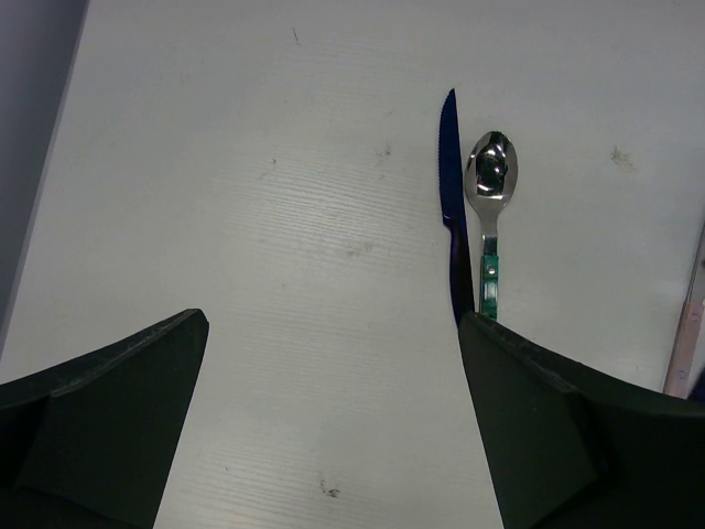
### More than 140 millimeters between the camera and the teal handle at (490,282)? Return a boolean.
True

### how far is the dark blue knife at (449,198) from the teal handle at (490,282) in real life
Roughly 75 millimeters.

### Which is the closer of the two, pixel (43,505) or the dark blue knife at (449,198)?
Pixel (43,505).

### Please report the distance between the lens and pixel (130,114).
Roughly 370 millimeters.

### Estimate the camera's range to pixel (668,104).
Roughly 355 millimeters.

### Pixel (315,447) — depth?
Roughly 330 millimeters.

